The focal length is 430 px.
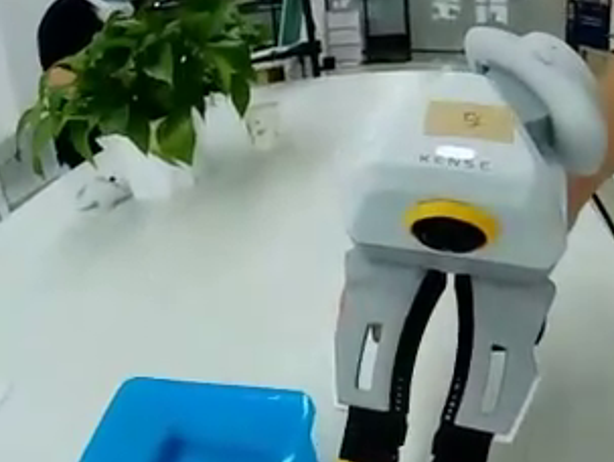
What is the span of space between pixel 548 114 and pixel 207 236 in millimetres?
441

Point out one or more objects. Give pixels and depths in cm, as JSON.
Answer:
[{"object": "potted plant", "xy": [146, 71], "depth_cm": 48.8}, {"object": "long white table", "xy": [219, 294], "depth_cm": 39.0}]

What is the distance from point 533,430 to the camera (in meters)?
0.204

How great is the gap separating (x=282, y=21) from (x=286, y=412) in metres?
1.716

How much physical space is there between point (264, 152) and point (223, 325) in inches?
19.28

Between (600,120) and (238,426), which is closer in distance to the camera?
(600,120)

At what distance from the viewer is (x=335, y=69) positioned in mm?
6397

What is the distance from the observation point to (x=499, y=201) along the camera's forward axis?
0.352 feet

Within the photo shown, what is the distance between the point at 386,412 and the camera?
15.0 cm

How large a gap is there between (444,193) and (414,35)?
6.781 m

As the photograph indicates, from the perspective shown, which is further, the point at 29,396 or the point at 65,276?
the point at 65,276

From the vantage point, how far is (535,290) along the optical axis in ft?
0.487

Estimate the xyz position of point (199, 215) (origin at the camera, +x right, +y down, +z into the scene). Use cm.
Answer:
(-14.5, -2.4, 56.7)

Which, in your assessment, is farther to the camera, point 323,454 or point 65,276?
point 65,276

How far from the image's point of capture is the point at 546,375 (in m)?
0.237

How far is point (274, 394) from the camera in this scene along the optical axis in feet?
0.670

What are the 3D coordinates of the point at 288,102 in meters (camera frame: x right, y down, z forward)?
(-0.065, -0.389, 1.256)

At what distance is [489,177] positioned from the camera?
0.106 meters
